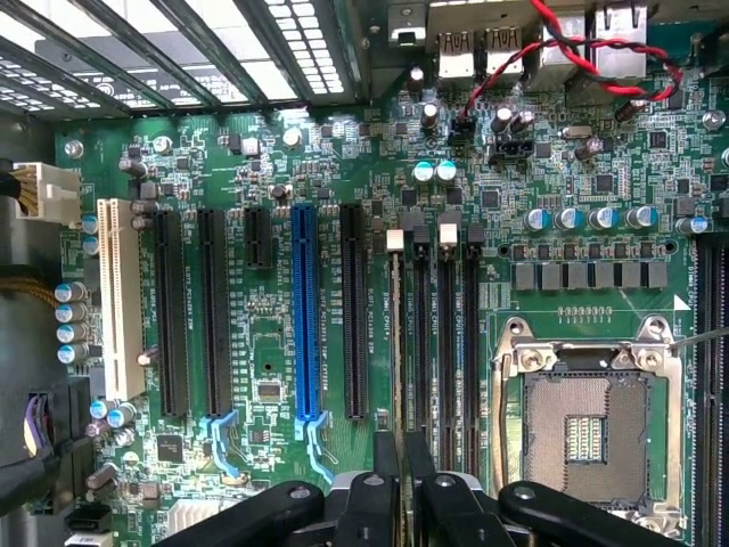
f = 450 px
<question>In this picture, how far from the camera is the ram located at (395, 341)?</question>
<answer>~7.5 in</answer>
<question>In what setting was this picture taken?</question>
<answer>Inside an open computer case</answer>
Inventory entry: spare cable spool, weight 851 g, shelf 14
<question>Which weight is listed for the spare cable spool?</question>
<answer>851 g</answer>
<question>how much further is the surface at (445, 64) than the surface at (210, 31) from the cam</question>
<answer>~1.6 in</answer>
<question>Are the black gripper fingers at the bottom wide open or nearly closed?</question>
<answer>Nearly closed</answer>
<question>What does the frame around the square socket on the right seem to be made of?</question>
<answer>It seems to be made of silvery metal.</answer>
